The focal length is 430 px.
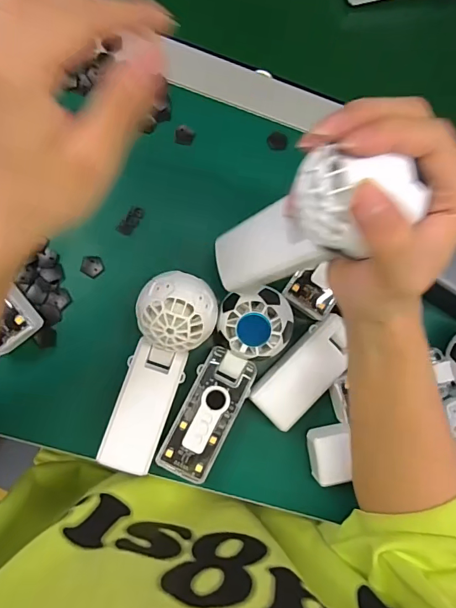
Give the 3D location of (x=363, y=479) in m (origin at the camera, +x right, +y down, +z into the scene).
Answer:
(0.109, 0.140, 0.343)

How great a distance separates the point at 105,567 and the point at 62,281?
0.23 m

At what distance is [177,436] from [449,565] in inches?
8.64

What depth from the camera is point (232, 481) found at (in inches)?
16.12

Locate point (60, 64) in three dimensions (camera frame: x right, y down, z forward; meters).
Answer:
(-0.071, -0.102, 0.187)

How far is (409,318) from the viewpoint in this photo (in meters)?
0.25

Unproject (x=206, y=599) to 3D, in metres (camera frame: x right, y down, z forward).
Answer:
(-0.012, 0.177, 0.260)

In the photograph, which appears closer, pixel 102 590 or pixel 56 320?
pixel 102 590

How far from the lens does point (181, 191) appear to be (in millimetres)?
437

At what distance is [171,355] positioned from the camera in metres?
0.37

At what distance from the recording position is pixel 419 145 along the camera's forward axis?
0.19 m

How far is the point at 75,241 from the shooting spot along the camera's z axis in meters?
0.39

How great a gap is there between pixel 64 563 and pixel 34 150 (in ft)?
0.77

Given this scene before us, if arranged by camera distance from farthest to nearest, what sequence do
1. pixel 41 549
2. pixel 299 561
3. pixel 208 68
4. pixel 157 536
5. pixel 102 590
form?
pixel 208 68 > pixel 299 561 > pixel 157 536 > pixel 41 549 > pixel 102 590

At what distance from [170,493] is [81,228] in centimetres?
25.7

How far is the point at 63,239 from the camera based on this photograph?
39.3cm

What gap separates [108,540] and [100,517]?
25 mm

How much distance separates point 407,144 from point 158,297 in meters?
0.20

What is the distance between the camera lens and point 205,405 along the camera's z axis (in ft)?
1.19

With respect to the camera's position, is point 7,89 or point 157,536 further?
point 157,536

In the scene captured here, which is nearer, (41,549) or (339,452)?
(41,549)

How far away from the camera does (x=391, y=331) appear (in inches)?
9.85

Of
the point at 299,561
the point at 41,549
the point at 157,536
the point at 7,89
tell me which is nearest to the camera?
the point at 7,89
